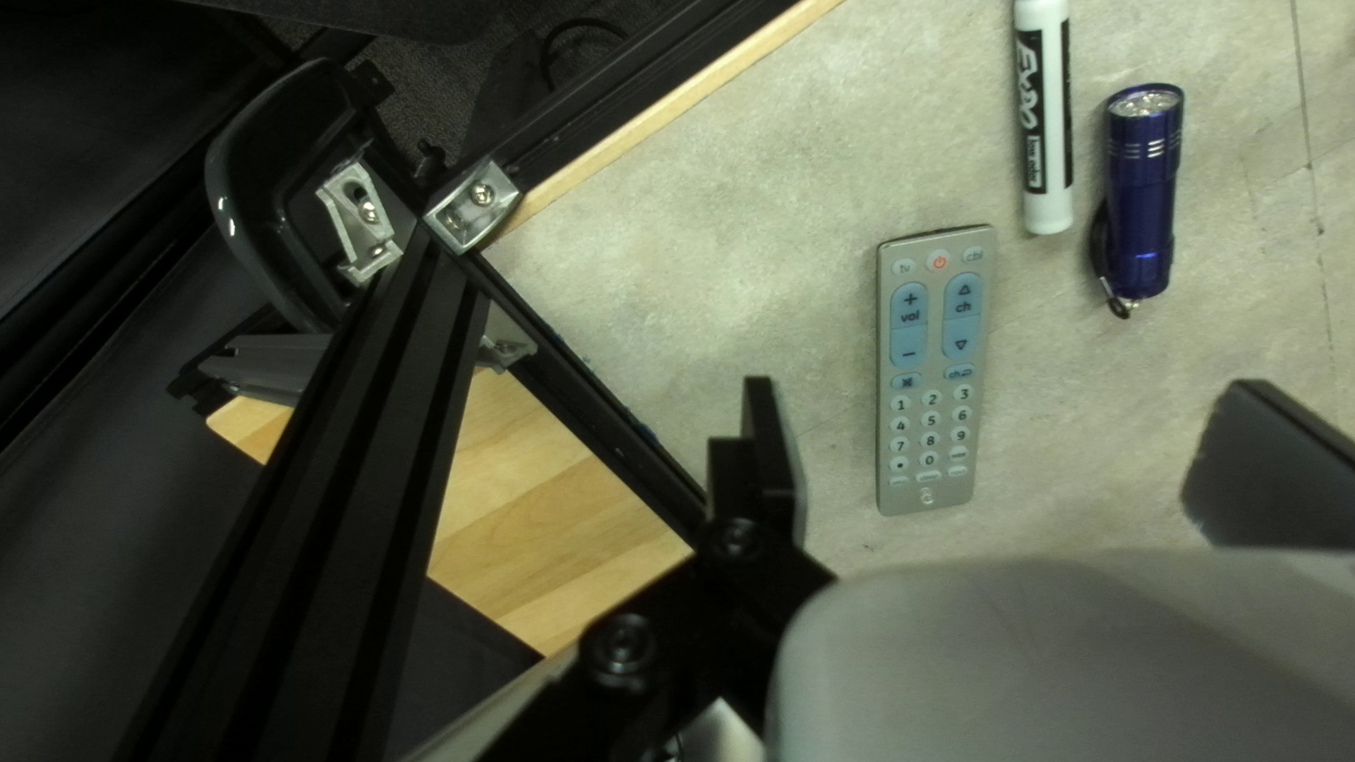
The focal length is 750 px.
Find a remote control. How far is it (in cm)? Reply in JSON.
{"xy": [934, 263], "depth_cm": 30.8}
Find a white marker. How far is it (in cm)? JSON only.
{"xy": [1051, 223], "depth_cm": 30.4}
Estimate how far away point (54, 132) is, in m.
0.676
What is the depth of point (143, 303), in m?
0.728
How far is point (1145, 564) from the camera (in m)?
0.081
